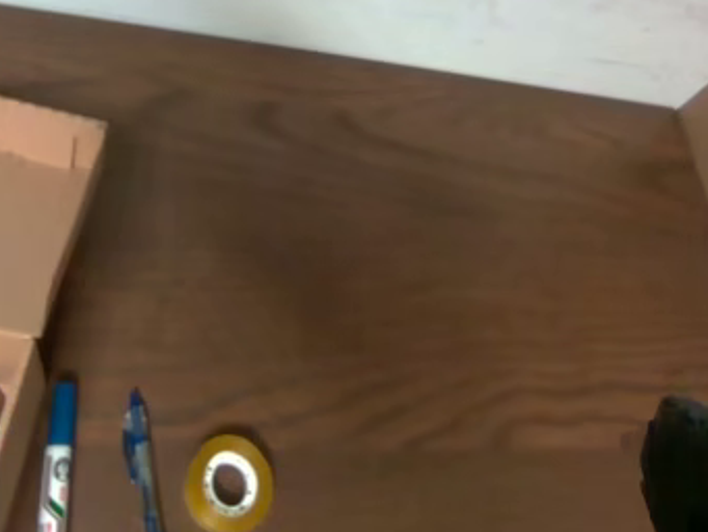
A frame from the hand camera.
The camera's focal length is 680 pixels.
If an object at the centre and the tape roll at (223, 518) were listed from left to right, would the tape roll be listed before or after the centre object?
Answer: before
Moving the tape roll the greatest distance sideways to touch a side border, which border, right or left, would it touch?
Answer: right
